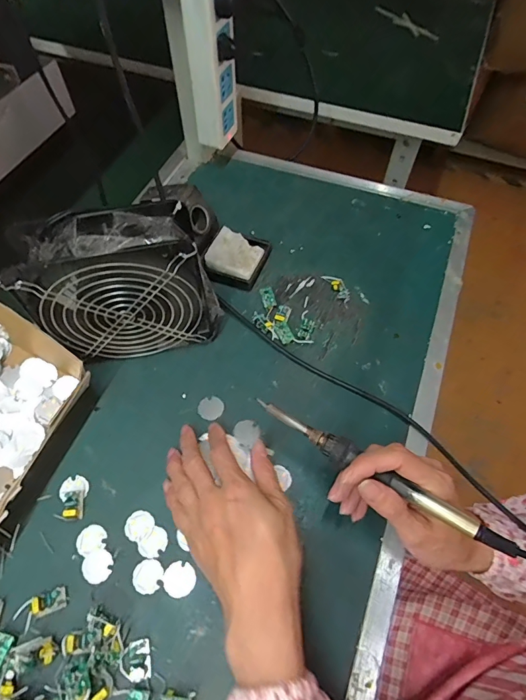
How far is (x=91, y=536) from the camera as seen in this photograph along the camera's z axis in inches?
13.86

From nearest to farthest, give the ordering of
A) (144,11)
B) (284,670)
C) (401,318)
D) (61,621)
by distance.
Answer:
(284,670) → (61,621) → (401,318) → (144,11)

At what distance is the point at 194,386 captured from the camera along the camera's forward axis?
0.42 m

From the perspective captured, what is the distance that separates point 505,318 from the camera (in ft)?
4.48

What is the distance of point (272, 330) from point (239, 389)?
7.5 cm

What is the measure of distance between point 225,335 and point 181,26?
330 mm

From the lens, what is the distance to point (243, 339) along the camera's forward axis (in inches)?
17.68

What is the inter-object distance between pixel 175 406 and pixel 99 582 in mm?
160

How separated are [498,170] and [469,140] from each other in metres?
0.17

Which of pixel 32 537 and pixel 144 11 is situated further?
pixel 144 11

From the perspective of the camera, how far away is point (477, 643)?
1.367ft

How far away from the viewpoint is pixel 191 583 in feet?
1.09

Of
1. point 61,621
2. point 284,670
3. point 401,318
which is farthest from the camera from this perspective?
point 401,318

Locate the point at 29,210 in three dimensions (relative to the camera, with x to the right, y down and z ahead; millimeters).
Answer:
(-322, -192, 568)

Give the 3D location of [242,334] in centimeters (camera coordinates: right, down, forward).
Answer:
(-2.2, -1.7, 45.1)

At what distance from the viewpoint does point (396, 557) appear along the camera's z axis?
0.34 meters

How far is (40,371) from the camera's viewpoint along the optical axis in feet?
1.36

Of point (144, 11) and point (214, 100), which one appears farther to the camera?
point (144, 11)

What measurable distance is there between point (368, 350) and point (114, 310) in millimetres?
258

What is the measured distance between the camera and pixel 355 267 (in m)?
0.50

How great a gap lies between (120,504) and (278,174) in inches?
18.48

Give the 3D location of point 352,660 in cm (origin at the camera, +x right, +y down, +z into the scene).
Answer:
(6.8, 23.5, 31.2)

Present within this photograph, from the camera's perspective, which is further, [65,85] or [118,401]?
[65,85]
